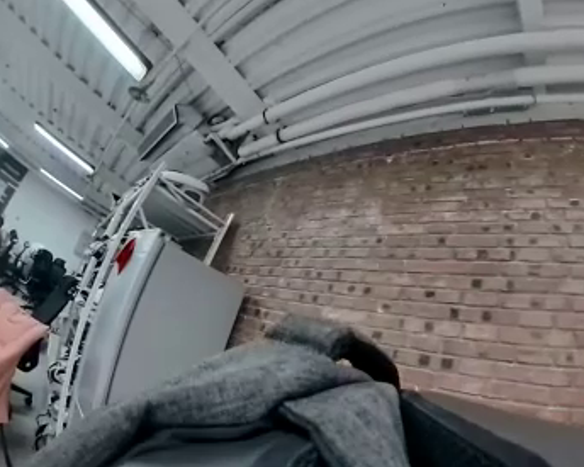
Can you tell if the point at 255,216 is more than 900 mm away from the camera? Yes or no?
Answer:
yes
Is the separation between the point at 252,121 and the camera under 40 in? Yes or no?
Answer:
no
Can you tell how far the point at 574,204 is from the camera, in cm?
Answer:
56.7 cm
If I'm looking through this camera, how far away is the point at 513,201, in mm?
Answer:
752 mm
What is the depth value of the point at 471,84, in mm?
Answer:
911 mm
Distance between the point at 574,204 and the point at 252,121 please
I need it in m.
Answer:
1.897 m
